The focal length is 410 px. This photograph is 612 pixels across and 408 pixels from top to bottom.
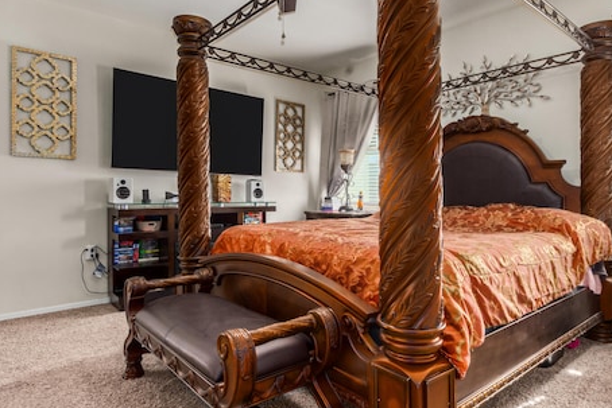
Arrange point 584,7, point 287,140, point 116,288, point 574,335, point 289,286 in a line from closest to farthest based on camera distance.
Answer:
point 289,286
point 574,335
point 584,7
point 116,288
point 287,140

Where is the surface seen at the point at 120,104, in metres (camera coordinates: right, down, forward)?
(-1.79, -0.97, 3.97)

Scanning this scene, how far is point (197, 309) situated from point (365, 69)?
4027 millimetres

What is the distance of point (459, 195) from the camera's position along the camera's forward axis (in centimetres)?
365

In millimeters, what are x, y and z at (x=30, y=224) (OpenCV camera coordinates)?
(-2409, 170, 3659)

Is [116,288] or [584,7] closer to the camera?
[584,7]

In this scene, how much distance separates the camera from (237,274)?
240 cm

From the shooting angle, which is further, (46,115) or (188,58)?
(46,115)

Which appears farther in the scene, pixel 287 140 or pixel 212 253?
pixel 287 140

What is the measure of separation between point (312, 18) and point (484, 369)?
3.41 meters

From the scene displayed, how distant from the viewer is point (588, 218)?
8.70ft

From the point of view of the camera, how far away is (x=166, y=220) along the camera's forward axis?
162 inches

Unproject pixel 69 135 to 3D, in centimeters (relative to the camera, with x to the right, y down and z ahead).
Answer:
(-216, -64, 378)

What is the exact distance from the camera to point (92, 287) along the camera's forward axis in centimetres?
401

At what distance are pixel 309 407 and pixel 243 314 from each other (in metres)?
0.57

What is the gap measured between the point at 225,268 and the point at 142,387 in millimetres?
750

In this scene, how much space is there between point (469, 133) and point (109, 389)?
10.9 feet

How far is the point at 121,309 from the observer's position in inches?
150

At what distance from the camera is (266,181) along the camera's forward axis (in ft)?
17.3

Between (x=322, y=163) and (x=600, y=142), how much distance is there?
11.3ft

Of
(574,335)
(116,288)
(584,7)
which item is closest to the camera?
(574,335)

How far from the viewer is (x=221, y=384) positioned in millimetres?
1505

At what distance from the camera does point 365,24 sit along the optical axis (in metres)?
4.07
